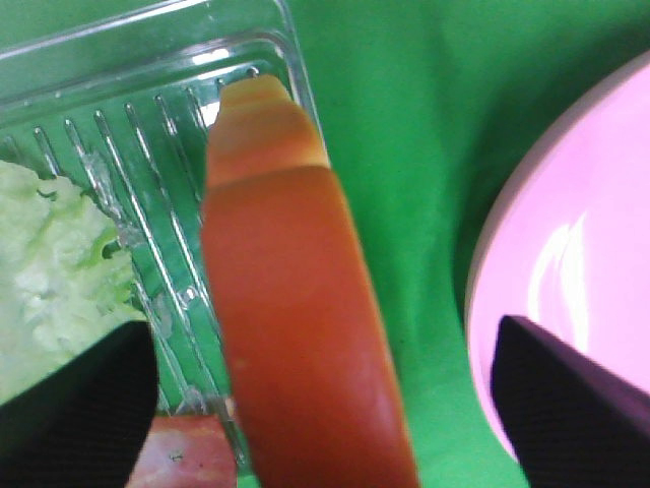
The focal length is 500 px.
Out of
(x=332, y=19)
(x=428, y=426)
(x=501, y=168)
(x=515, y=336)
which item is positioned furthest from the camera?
(x=428, y=426)

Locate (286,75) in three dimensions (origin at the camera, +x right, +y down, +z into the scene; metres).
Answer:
(-0.012, -0.050, 0.174)

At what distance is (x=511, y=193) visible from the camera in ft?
0.554

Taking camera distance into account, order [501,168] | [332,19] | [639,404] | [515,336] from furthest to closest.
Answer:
[501,168]
[332,19]
[515,336]
[639,404]

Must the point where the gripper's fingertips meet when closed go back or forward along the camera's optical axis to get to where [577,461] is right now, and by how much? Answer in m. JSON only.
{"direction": "back", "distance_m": 0.034}

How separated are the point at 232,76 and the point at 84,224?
7.8 centimetres

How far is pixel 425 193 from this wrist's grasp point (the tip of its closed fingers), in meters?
0.092

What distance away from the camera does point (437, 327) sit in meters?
0.213

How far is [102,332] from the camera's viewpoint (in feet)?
0.660

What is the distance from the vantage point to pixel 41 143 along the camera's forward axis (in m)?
0.179

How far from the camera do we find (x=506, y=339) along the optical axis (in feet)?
0.370

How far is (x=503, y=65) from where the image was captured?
7.02 inches

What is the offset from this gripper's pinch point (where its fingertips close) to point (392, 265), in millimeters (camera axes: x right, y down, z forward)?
(28, -14, 81)

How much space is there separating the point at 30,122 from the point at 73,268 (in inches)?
2.17

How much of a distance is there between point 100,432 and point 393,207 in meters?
0.129

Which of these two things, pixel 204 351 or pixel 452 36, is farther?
pixel 204 351

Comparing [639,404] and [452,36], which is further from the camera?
[452,36]

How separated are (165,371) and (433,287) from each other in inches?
4.63

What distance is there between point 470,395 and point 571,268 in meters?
0.073

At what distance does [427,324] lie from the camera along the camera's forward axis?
213mm

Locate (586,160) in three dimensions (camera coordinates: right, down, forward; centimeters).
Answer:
(9.6, -2.2, 18.4)

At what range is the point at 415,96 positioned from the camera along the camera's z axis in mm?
180

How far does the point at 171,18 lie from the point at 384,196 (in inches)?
3.79

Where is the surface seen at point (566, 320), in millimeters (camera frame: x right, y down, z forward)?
(99, 41, 207)

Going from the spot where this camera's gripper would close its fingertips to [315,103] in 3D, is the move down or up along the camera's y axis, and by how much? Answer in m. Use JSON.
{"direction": "up", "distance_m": 0.074}

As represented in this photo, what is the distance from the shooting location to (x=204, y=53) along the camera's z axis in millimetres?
170
